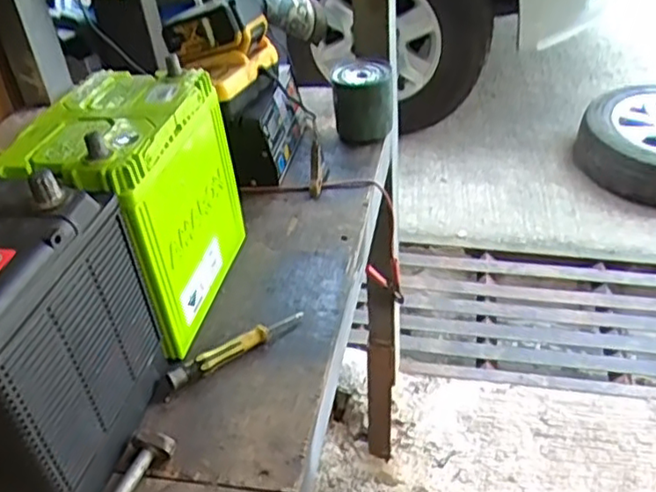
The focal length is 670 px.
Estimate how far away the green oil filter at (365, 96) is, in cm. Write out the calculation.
Opposite edges: (361, 59), (361, 144)
True size parallel to the image plane ~ 11.6 cm
Size in pixels = 144 - 59 = 85 px
Distance from the camera = focal length * true size / size in pixels = 670 * 11.6 / 85 = 91.4 cm
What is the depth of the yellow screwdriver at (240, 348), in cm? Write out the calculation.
Opposite edges: (168, 382), (303, 314)
True size parallel to the image plane ~ 13.7 cm
Size in pixels = sqrt((303 - 168)**2 + (382 - 314)**2) = 151 px
Distance from the camera = focal length * true size / size in pixels = 670 * 13.7 / 151 = 60.8 cm
